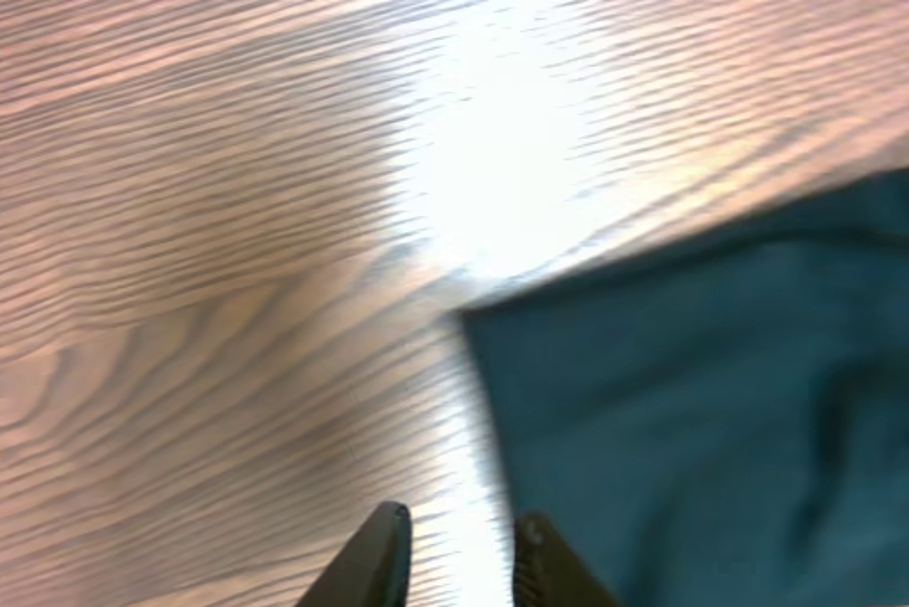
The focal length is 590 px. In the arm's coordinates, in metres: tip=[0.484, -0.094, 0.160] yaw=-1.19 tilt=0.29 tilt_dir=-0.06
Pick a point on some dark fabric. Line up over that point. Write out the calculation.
Dark fabric: pixel (773, 452)
Where the gripper would land: (415, 328)
Offset right in the picture ≈ 0.178 m
Offset up in the picture ≈ -0.067 m
Picture right, in the arm's axes = (cos(yaw), sin(yaw)) = (cos(-1.19), sin(-1.19)) = (0.372, -0.928)
Picture up, in the arm's axes = (-sin(yaw), cos(yaw)) = (0.928, 0.372)
Move = offset right × picture right + offset up × picture up = 0.178 × (0.372, -0.928) + (-0.067) × (0.928, 0.372) = (0.004, -0.190) m
Goal = tip + move = (0.484, -0.094) + (0.004, -0.190) = (0.488, -0.284) m
Length of the move = √(0.004² + (-0.190)²) = 0.190 m
Lined up to begin with (within 0.02 m)? 0.190 ≥ 0.02, so no
